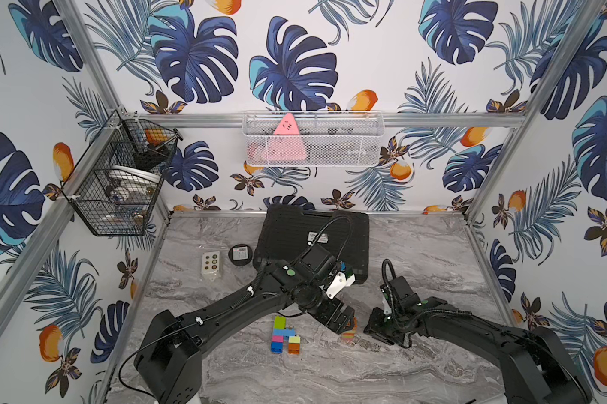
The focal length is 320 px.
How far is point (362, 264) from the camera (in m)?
0.999
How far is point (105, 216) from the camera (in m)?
0.753
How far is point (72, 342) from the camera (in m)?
0.763
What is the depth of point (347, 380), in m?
0.855
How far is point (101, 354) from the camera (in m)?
0.868
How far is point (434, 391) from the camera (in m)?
0.835
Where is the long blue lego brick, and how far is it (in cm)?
(282, 330), 91.9 cm
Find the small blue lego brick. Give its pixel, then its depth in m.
(276, 347), 0.893 m
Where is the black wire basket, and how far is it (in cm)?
(113, 191), 85.2 cm
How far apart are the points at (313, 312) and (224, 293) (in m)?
0.404
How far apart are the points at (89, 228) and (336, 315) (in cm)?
62.7
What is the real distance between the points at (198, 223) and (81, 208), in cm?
48.7
